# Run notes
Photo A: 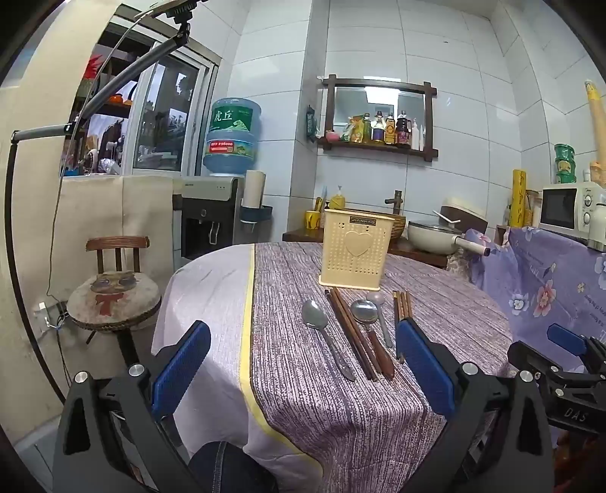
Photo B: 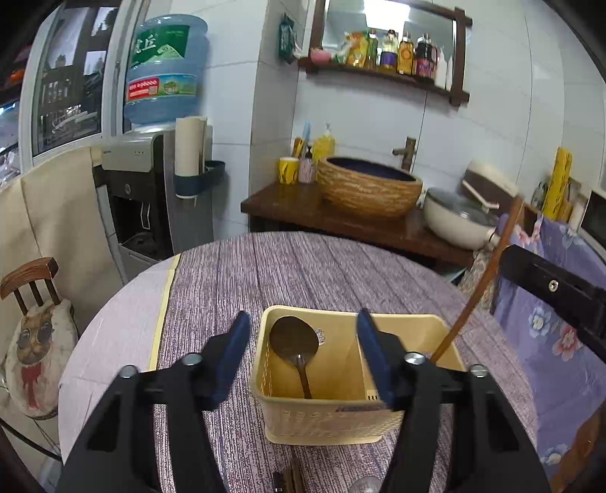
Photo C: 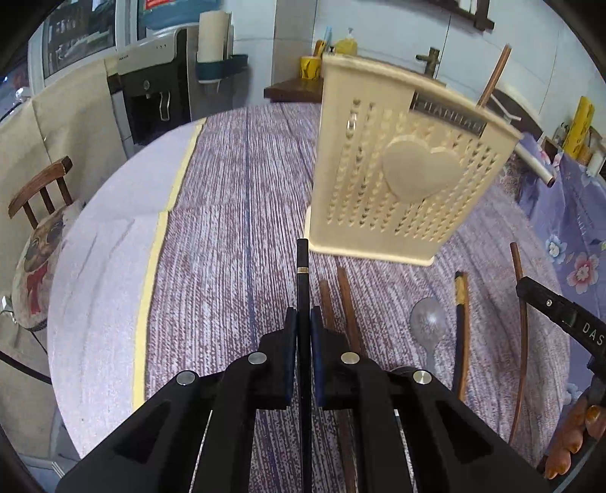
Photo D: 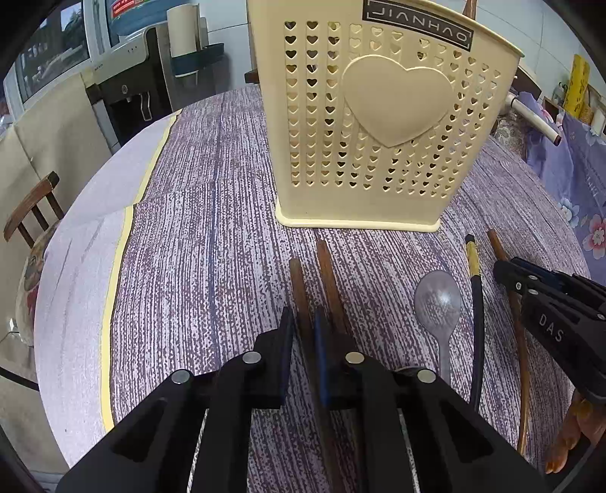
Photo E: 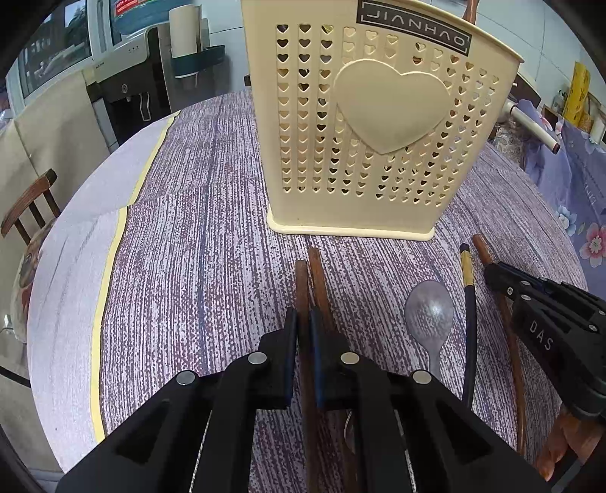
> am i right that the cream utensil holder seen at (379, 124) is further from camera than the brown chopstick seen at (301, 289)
No
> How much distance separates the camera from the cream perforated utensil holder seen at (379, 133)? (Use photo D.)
4.0 inches
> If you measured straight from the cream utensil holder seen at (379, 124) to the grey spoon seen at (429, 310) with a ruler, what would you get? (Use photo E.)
4.1 inches
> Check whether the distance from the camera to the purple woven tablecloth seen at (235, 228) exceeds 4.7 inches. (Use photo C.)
Yes
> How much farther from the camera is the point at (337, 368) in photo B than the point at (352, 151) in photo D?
2.9 inches
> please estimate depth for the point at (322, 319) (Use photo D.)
4.3 inches
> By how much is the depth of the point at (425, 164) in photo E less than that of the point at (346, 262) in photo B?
15.0 inches
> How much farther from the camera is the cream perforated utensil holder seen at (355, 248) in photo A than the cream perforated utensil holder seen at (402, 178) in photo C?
12.5 inches
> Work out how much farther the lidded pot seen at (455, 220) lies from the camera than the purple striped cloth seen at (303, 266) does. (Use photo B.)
4.2 inches
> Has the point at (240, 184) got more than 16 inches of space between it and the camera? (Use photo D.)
No
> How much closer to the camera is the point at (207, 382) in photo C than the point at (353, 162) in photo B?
33.0 inches
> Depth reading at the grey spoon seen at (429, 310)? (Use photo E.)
4.7 inches
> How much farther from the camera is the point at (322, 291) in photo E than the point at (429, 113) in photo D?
1.9 inches
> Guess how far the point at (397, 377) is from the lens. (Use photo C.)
2.6 inches
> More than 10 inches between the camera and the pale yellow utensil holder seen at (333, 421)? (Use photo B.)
No
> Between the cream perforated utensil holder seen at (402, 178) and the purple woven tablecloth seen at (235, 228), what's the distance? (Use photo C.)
6.0 inches
